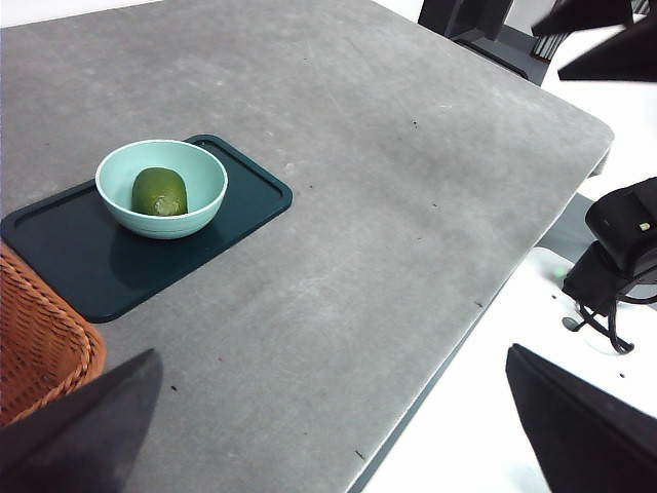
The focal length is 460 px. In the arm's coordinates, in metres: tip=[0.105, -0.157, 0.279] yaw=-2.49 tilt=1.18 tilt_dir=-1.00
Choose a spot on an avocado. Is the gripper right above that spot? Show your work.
Avocado: at (159, 191)
Spot straight below the gripper: below the picture
Offset right in the picture ~ -0.144 m
Offset up in the picture ~ 0.310 m
Picture right, in the arm's axes = (cos(yaw), sin(yaw)) = (cos(-2.49), sin(-2.49)) = (-0.795, -0.606)
Picture up, in the arm's axes = (-sin(yaw), cos(yaw)) = (0.606, -0.795)
Move = offset right * picture right + offset up * picture up = -0.144 * (-0.795, -0.606) + 0.310 * (0.606, -0.795) = (0.302, -0.159) m
Goal = tip + move = (0.105, -0.157) + (0.302, -0.159) = (0.407, -0.316) m
Distance to move = sqrt(0.302**2 + (-0.159)**2) = 0.341 m
Lined up (within 0.02 m)? 0.341 >= 0.02, so no
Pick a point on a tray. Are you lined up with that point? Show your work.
Tray: at (83, 258)
Spot straight below the gripper: below the picture
Offset right in the picture ~ -0.200 m
Offset up in the picture ~ 0.247 m
Picture right, in the arm's axes = (cos(yaw), sin(yaw)) = (cos(-2.49), sin(-2.49)) = (-0.795, -0.606)
Picture up, in the arm's axes = (-sin(yaw), cos(yaw)) = (0.606, -0.795)
Move = offset right * picture right + offset up * picture up = -0.200 * (-0.795, -0.606) + 0.247 * (0.606, -0.795) = (0.309, -0.075) m
Goal = tip + move = (0.105, -0.157) + (0.309, -0.075) = (0.414, -0.232) m
Distance to move = sqrt(0.309**2 + (-0.075)**2) = 0.318 m
Lined up (within 0.02 m)? 0.318 >= 0.02, so no
